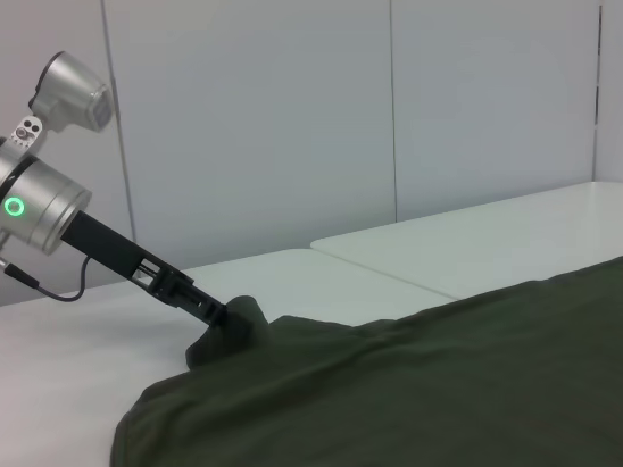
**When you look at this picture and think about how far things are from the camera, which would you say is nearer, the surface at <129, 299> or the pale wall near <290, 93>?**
surface at <129, 299>

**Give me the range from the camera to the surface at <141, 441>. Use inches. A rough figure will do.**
17

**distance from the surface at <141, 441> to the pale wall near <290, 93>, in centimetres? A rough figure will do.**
58

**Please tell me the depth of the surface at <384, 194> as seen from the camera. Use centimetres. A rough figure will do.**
102

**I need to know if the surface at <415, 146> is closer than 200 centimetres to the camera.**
Yes

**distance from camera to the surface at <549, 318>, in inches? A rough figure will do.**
23

